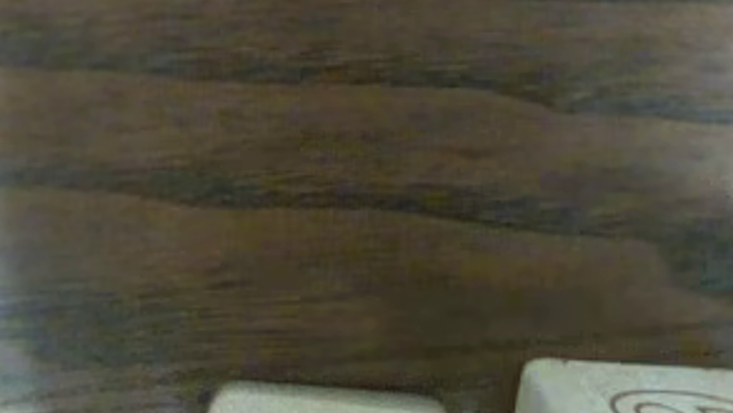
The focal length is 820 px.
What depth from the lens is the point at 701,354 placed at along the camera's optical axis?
10.6 cm

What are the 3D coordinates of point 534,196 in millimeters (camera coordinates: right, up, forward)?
(20, 1, 99)

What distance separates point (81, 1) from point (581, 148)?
0.060 meters

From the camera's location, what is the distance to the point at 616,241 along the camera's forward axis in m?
0.101

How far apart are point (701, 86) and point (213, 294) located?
0.062 metres

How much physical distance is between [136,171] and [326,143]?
23mm

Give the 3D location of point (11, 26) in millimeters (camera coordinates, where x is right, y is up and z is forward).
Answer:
(-40, 20, 90)

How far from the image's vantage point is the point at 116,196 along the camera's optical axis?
0.311 feet

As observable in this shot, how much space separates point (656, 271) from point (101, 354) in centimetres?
7.0

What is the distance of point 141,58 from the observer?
9.2 cm

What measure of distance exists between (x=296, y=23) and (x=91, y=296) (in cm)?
4.1

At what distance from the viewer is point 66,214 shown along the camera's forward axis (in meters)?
0.095

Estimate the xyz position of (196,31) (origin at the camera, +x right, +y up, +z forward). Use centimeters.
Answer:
(-1.9, 2.0, 9.2)

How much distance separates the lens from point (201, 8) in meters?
0.091

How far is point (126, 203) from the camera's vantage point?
0.313 ft

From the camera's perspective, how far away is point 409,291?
0.330ft

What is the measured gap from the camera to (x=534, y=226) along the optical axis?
0.328 feet
